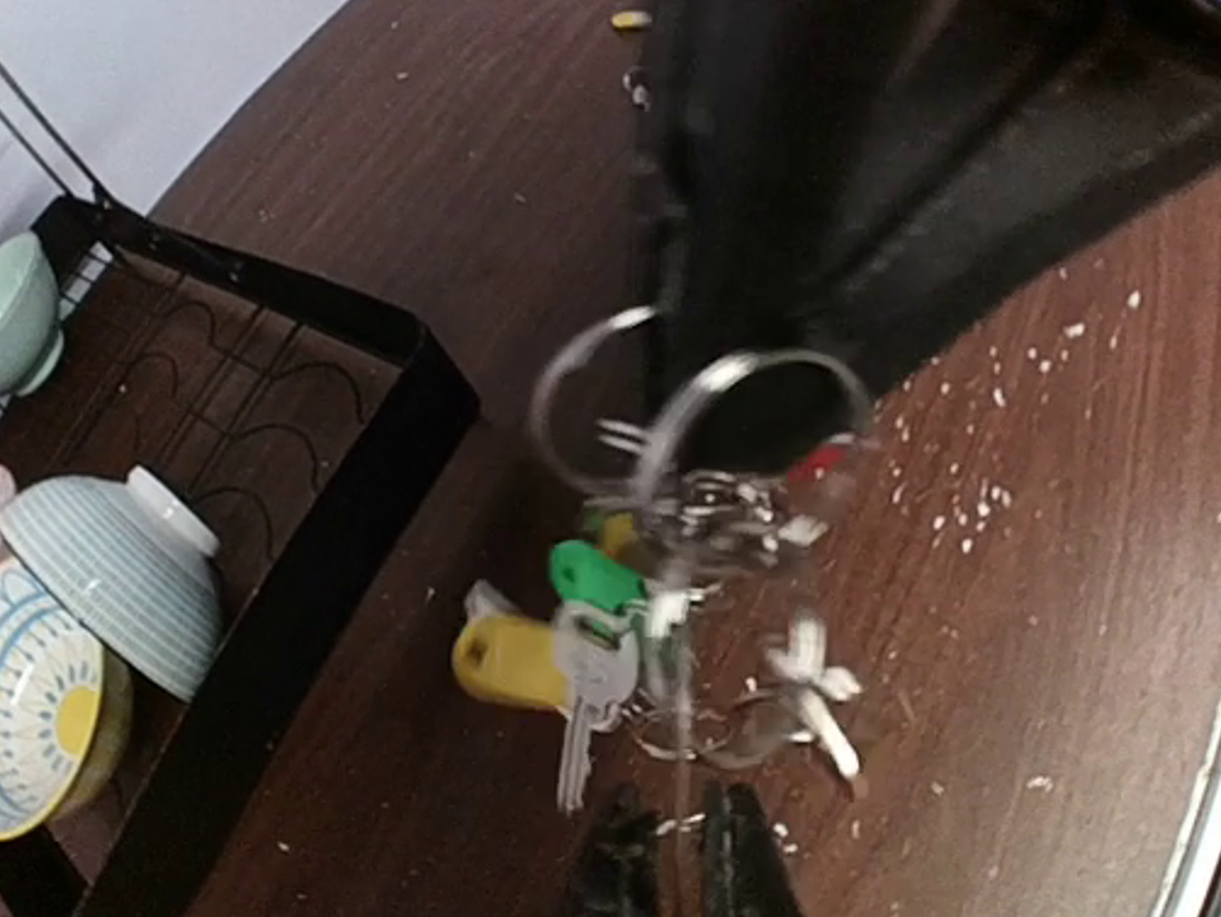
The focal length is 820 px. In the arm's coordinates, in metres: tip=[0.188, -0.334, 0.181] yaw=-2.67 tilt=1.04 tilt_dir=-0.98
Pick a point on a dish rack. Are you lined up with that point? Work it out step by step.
Dish rack: at (293, 400)
Going straight down, the gripper lands at: (799, 857)
Error right in the picture ~ -0.217 m
Error up in the picture ~ 0.187 m
Picture right, in the arm's axes = (cos(yaw), sin(yaw)) = (cos(-2.67), sin(-2.67)) = (-0.891, -0.454)
Picture up, in the arm's axes = (-sin(yaw), cos(yaw)) = (0.454, -0.891)
Move = error right * picture right + error up * picture up = -0.217 * (-0.891, -0.454) + 0.187 * (0.454, -0.891) = (0.278, -0.068) m
Target = tip + move = (0.188, -0.334) + (0.278, -0.068) = (0.466, -0.402) m
Length of the move = sqrt(0.278**2 + (-0.068)**2) = 0.286 m
Lined up (within 0.02 m)? 0.286 >= 0.02, so no
